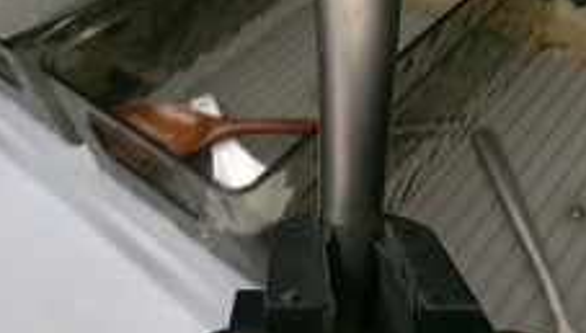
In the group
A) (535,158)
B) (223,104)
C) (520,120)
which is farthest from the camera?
(223,104)

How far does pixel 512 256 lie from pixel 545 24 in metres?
0.171

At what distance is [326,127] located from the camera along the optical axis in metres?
0.089

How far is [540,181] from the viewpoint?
11.67 inches

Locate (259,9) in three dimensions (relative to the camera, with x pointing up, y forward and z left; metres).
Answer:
(0.114, 0.422, 0.025)

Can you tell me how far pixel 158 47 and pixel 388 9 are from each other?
0.307 metres

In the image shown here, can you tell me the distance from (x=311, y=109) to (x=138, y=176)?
117mm

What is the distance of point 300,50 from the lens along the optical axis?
0.399m

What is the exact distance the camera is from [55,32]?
315 millimetres

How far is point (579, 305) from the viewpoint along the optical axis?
247 millimetres

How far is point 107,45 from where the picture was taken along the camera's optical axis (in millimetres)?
341

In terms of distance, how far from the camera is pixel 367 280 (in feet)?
0.304

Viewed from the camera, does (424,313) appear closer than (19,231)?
Yes

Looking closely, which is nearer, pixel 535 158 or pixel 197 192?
pixel 197 192

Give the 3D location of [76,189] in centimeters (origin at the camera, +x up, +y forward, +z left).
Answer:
(-1.4, 33.4, 13.0)

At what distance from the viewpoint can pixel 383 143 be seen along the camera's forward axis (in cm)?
8.9

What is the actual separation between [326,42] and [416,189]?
22.6 centimetres

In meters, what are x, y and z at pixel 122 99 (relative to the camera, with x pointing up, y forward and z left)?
(0.043, 0.365, 0.110)

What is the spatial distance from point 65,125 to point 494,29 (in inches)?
10.15

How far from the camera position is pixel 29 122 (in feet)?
1.261

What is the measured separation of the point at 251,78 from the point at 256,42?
0.131 ft

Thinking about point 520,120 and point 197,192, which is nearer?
point 197,192

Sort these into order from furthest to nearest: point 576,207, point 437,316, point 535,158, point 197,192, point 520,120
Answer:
point 520,120 → point 535,158 → point 576,207 → point 197,192 → point 437,316
